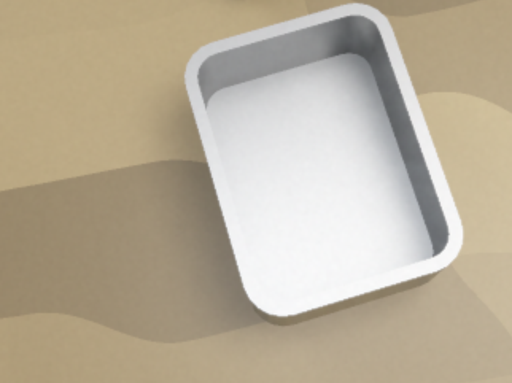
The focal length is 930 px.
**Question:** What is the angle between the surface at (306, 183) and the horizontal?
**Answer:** 0 degrees

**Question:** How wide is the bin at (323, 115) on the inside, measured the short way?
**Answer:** 5.2 cm

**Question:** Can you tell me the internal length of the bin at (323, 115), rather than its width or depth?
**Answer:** 7.1 cm

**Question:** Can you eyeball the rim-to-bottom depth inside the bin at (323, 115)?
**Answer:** 2.9 cm

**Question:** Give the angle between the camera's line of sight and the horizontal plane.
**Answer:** 77 degrees

